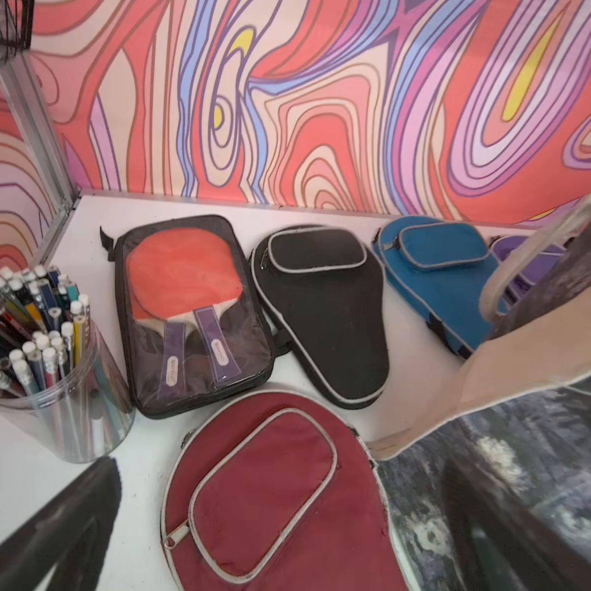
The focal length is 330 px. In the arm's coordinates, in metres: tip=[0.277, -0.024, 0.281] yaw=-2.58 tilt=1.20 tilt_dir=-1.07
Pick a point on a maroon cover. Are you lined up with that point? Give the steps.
Maroon cover: at (280, 471)
Spot straight below the gripper: (234, 559)
Offset right in the image ≈ 0.037 m
Offset up in the image ≈ 0.061 m
Image right, in the arm's axes = (cos(yaw), sin(yaw)) = (cos(-2.58), sin(-2.58)) = (-0.846, -0.533)
Image up, in the arm's axes = (-sin(yaw), cos(yaw)) = (0.533, -0.846)
Move = offset right · image right + offset up · image up = 0.037 · (-0.846, -0.533) + 0.061 · (0.533, -0.846) = (0.001, -0.071) m
Goal = tip + move = (0.277, -0.024) + (0.001, -0.071) = (0.278, -0.095) m
Distance to move = √(0.001² + (-0.071)²) = 0.071 m
Lined up (within 0.02 m)? 0.071 ≥ 0.02, so no
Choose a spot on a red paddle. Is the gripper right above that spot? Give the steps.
Red paddle: at (181, 267)
Spot straight below the gripper: (234, 559)
Offset right in the image ≈ -0.098 m
Offset up in the image ≈ 0.306 m
Image right, in the arm's axes = (cos(yaw), sin(yaw)) = (cos(-2.58), sin(-2.58)) = (-0.846, -0.533)
Image up, in the arm's axes = (-sin(yaw), cos(yaw)) = (0.533, -0.846)
Move = offset right · image right + offset up · image up = -0.098 · (-0.846, -0.533) + 0.306 · (0.533, -0.846) = (0.246, -0.207) m
Goal = tip + move = (0.277, -0.024) + (0.246, -0.207) = (0.523, -0.231) m
Distance to move = √(0.246² + (-0.207)²) = 0.322 m
Lined up (within 0.02 m)? 0.322 ≥ 0.02, so no
